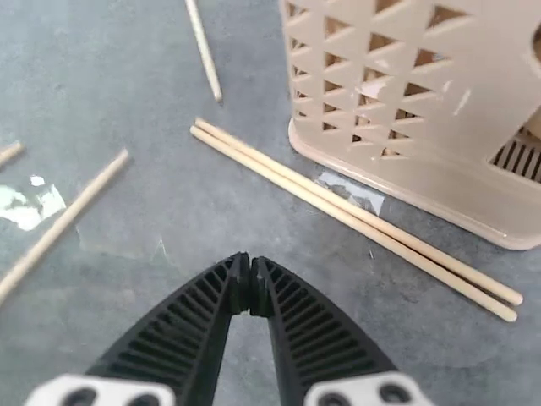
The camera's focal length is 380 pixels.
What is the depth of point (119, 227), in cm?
21.5
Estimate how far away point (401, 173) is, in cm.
18.7
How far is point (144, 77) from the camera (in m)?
0.252
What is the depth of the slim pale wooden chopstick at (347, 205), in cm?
19.7
